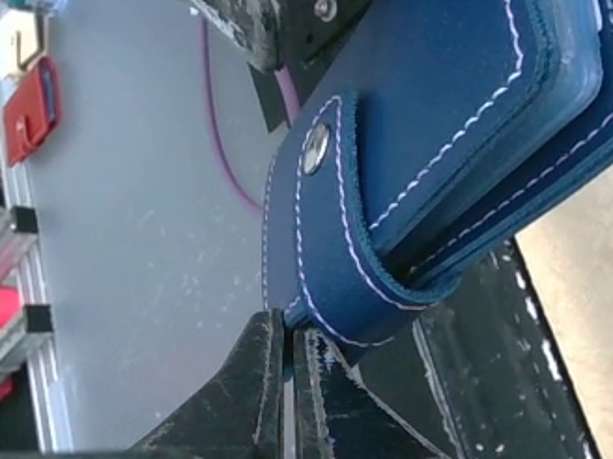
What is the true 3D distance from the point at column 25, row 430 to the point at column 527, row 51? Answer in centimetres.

approximately 82.3 centimetres

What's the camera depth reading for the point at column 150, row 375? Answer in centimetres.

approximately 56.8 centimetres

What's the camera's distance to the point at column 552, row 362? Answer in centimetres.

approximately 31.4 centimetres

